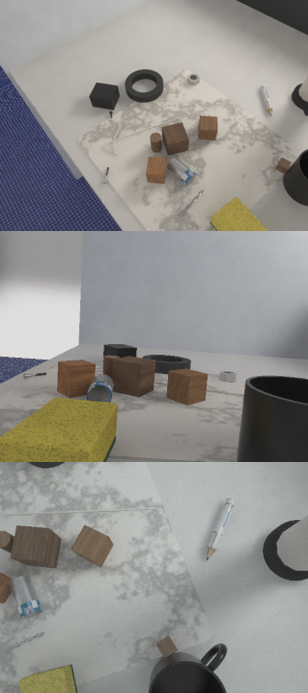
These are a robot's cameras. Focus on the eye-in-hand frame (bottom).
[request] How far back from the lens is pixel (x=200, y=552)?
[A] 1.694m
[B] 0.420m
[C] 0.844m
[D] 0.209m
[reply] [B]
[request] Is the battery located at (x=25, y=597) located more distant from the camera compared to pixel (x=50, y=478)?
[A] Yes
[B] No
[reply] [B]
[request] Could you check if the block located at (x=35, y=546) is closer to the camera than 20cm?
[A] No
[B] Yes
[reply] [A]
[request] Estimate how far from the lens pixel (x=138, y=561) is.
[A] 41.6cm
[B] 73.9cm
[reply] [A]
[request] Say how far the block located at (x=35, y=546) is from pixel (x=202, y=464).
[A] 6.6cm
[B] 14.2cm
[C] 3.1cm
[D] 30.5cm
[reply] [D]
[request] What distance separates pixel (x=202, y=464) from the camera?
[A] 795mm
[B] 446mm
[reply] [B]
